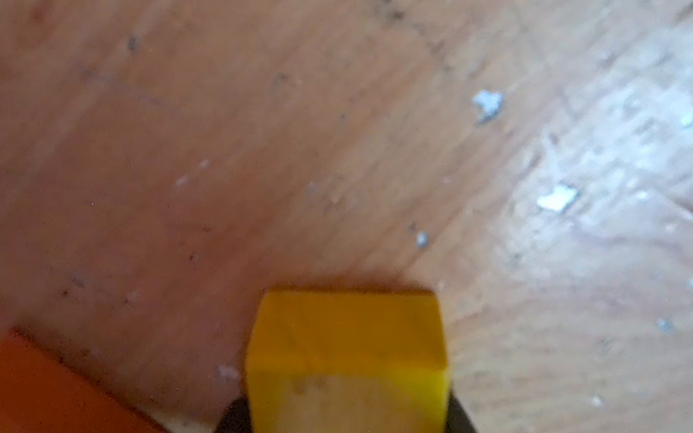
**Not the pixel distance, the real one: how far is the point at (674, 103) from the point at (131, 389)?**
99 mm

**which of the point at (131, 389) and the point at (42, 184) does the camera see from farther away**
the point at (131, 389)

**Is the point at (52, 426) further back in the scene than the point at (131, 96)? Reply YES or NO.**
YES

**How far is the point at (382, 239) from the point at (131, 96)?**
41 mm

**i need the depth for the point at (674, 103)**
65 mm

